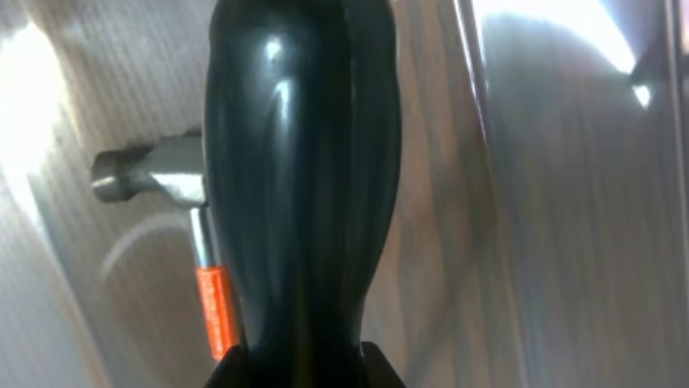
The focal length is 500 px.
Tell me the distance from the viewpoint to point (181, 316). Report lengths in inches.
7.2

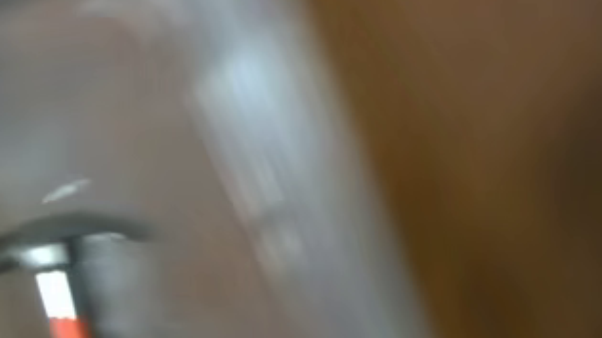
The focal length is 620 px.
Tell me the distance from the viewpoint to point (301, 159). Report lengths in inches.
11.7

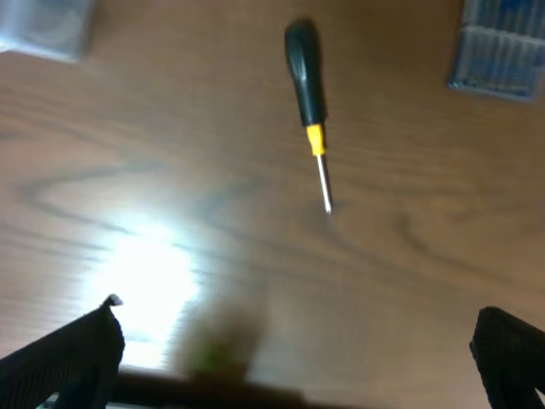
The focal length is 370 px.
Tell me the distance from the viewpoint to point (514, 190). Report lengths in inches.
12.1

